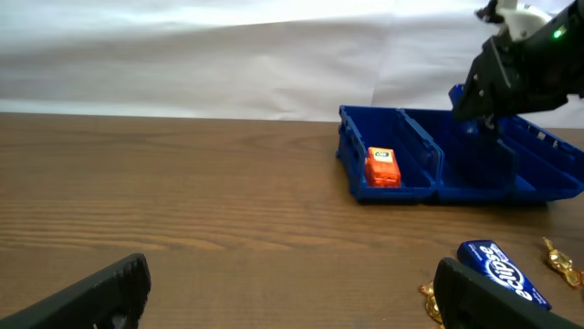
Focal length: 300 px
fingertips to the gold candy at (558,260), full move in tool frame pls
Right 28.2 centimeters; down 15.8 centimeters; forward 18.5 centimeters
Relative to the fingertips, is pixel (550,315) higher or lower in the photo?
Lower
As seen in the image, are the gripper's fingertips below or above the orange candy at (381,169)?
Below
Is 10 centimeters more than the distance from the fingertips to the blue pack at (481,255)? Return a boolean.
False
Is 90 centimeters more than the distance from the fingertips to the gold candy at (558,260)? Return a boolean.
True
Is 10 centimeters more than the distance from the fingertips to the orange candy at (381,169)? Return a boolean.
False
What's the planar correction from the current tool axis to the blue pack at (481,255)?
Right 18.9 centimeters; down 14.1 centimeters
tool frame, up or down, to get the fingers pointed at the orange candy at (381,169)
Down
